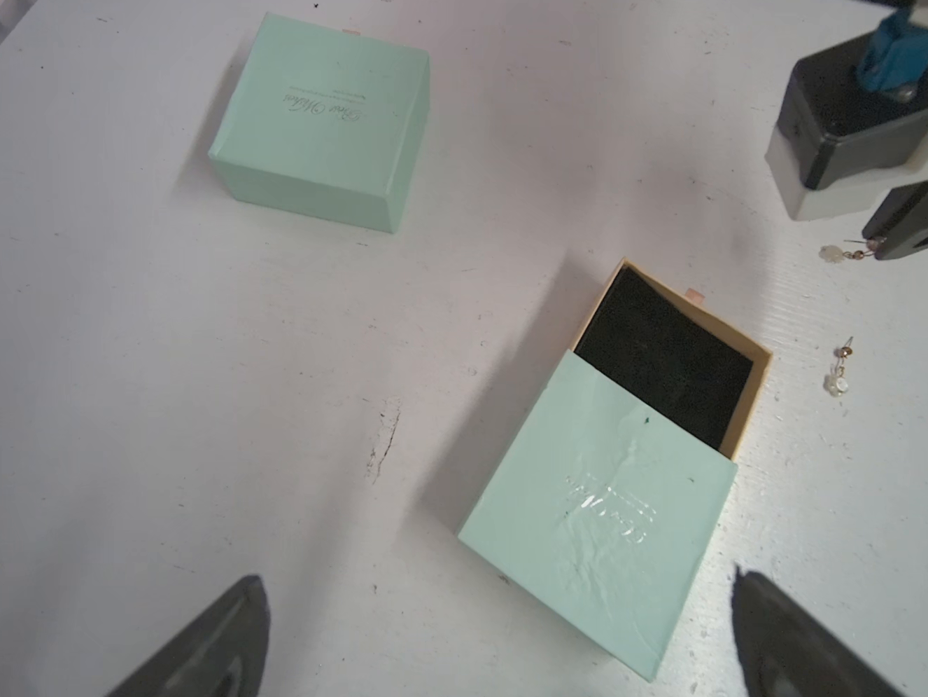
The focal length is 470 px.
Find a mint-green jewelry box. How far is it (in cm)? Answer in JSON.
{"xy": [315, 146], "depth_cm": 23.4}
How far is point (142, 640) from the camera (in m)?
0.20
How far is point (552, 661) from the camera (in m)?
0.21
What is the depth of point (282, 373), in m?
0.23
